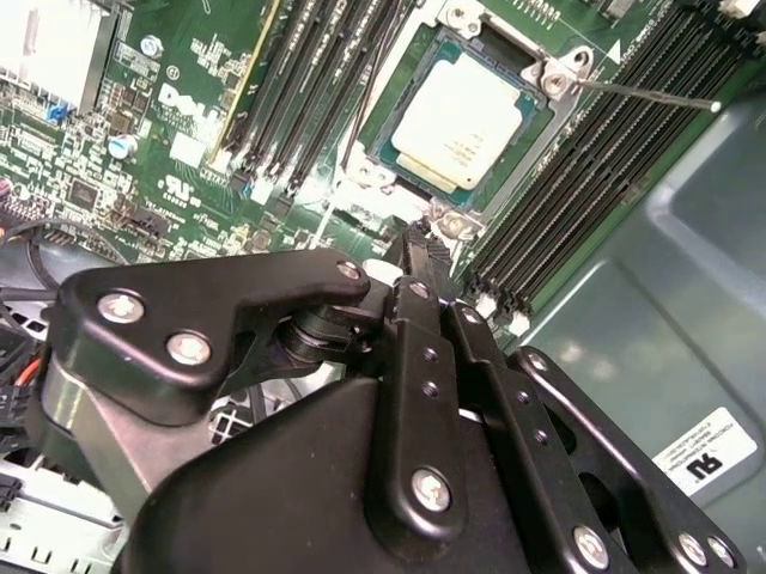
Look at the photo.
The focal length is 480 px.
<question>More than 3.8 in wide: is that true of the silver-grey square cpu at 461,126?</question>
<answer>No</answer>
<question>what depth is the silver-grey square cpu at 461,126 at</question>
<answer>About 19.1 cm</answer>
